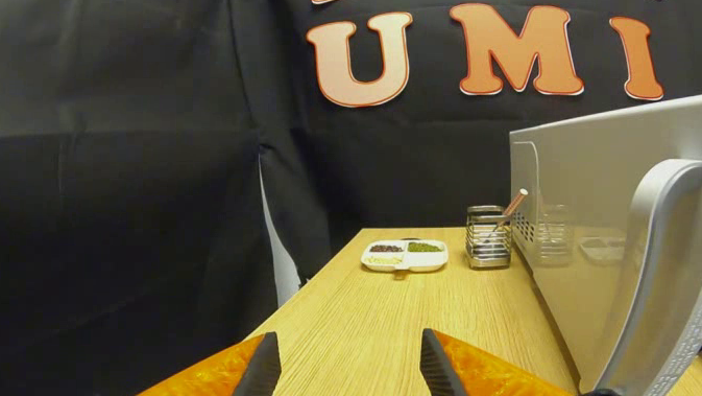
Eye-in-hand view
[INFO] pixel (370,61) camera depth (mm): 898
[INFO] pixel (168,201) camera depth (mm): 681
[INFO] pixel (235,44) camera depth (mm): 976
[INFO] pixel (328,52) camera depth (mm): 925
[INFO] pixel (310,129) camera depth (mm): 1011
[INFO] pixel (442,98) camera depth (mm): 864
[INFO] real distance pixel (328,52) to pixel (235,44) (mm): 341
